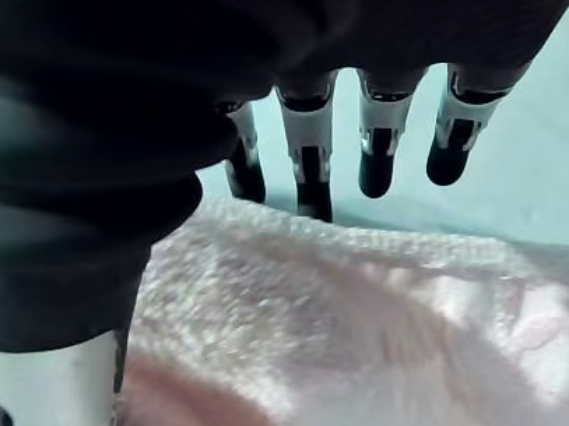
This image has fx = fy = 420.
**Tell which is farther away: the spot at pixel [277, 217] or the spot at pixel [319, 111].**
spot at pixel [277, 217]

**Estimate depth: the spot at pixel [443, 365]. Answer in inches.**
5.7

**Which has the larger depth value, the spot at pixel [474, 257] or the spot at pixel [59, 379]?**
spot at pixel [474, 257]

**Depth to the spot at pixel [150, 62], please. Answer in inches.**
2.0

